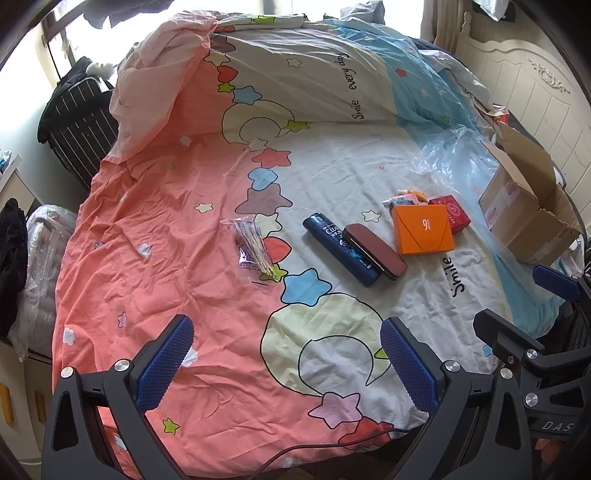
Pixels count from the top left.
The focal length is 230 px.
Nearer to camera: the spot at column 155, row 112, or the spot at column 365, row 251?
[A] the spot at column 365, row 251 [B] the spot at column 155, row 112
A

distance camera the bed at pixel column 155, row 229
[A] 14.7 inches [B] 23.6 inches [C] 38.0 inches
A

Report the depth value at the spot at column 295, row 398.
[A] 1.7 inches [B] 5.3 inches [C] 3.0 inches [D] 9.5 inches
D

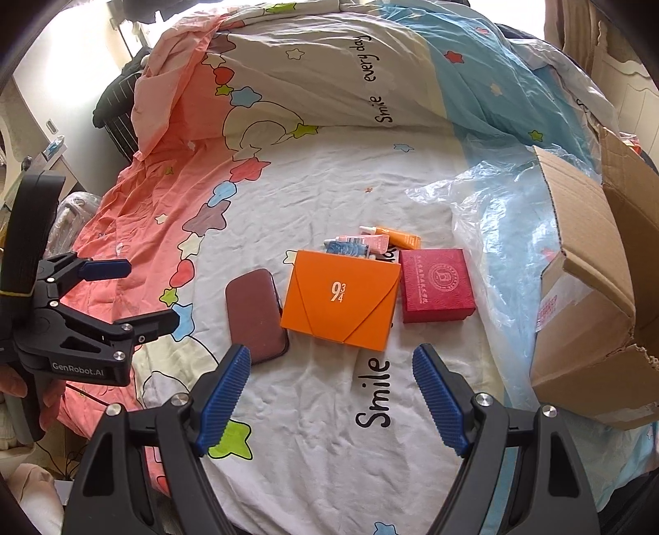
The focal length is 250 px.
Nearer to camera: the bed cover at pixel column 330, row 412, or the maroon case at pixel column 255, row 317?
[A] the bed cover [B] the maroon case
A

distance camera the orange envelope box at pixel column 342, row 301
[A] 8.6 inches [B] 13.2 inches
A

Report the depth value at the red gift box at pixel column 437, row 284.
[A] 15.0 inches [B] 8.8 inches [C] 25.8 inches
B

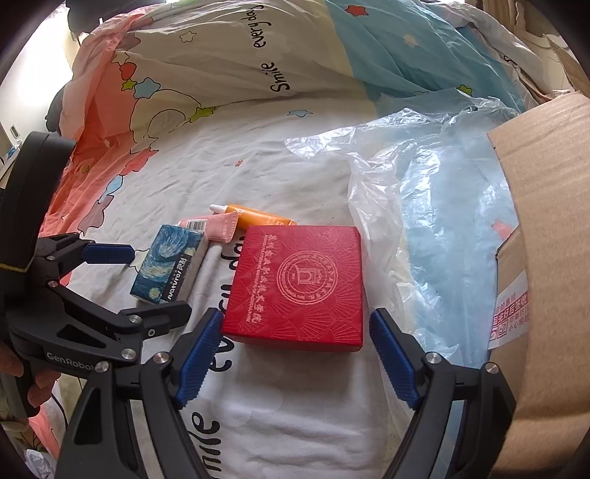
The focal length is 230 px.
Nearer to camera: the blue swirl-patterned pack at pixel column 172, row 264, or the spot at column 400, row 188?
[A] the blue swirl-patterned pack at pixel column 172, row 264 [B] the spot at column 400, row 188
A

distance camera the orange squeeze tube at pixel column 258, row 218
[A] 18.1 inches [B] 6.7 inches [C] 11.0 inches [D] 4.1 inches
B

Report the depth value at the square red embossed gift box at pixel column 299, row 284.
[A] 4.4 inches [B] 12.8 inches [C] 7.5 inches [D] 21.7 inches
A

